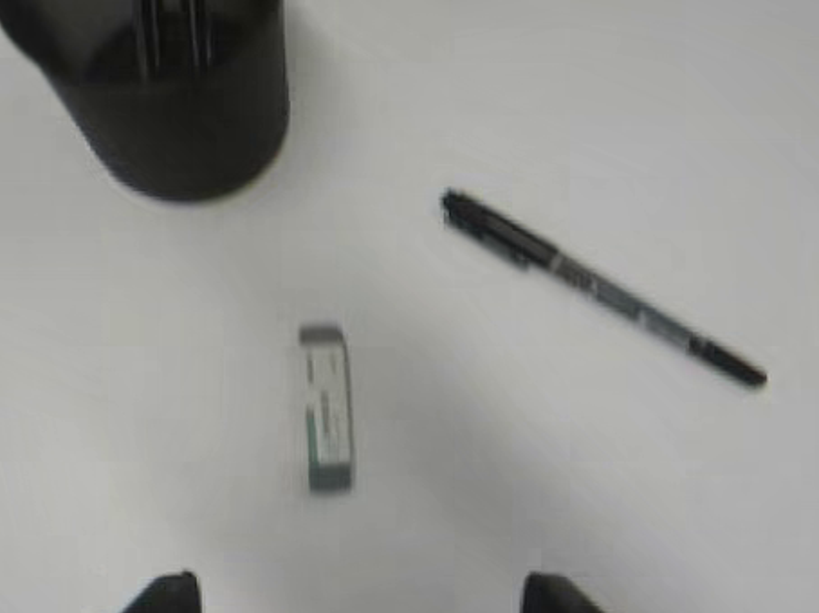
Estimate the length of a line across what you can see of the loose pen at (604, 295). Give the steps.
Physical size ~ 13.6 cm
Endpoints: (441, 200), (760, 387)
Apparent size = sqrt((760 - 441)**2 + (387 - 200)**2) = 370 px
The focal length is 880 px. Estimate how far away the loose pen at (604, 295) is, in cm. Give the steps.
Depth = focal length * physical size / apparent size = 880 * 13.6 / 370 = 32.3 cm
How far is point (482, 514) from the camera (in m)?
0.323
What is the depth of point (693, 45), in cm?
35.1
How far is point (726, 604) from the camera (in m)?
0.316
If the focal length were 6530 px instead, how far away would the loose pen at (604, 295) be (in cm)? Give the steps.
Depth = focal length * physical size / apparent size = 6530 * 13.6 / 370 = 240.0 cm
